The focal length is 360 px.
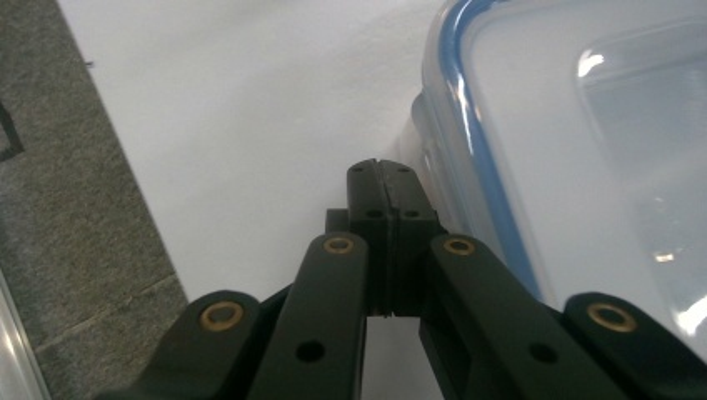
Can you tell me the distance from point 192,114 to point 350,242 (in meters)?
0.093

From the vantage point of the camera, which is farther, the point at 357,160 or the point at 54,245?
the point at 54,245

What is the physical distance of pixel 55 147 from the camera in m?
0.785

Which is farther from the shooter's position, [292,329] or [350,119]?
[350,119]

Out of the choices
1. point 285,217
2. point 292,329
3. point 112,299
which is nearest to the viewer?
point 292,329

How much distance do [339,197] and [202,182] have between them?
0.051 metres

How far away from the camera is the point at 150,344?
729 millimetres

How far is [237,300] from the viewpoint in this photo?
0.064 meters

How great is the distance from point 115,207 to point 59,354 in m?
0.307

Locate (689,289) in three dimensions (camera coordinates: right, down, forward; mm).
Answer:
(127, 34, 136)

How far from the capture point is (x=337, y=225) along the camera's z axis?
0.308 feet

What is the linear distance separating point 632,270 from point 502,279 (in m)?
0.104

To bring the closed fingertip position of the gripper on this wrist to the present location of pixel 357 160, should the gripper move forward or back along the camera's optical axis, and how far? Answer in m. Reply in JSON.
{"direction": "forward", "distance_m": 0.030}

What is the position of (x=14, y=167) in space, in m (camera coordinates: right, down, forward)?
(-0.730, -0.071, 0.773)

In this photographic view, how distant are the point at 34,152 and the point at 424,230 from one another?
1001 millimetres

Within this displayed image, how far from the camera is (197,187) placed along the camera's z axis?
133 mm

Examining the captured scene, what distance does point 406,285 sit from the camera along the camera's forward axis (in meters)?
0.088

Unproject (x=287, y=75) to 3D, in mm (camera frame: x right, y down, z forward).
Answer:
(-26, -49, 142)

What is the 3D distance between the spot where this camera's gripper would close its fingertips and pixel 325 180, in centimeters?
3.1

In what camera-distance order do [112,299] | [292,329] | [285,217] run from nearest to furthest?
1. [292,329]
2. [285,217]
3. [112,299]

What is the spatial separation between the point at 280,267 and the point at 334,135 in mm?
53

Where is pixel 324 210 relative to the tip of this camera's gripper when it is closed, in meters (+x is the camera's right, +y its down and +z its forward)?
(-0.015, 0.009, 0.025)

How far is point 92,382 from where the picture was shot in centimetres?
71.3

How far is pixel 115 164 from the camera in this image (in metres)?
0.785

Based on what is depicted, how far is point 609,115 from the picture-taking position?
0.147 meters

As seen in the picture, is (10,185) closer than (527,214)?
No

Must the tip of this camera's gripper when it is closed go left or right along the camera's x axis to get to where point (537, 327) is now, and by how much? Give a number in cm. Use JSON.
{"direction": "right", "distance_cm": 2.4}
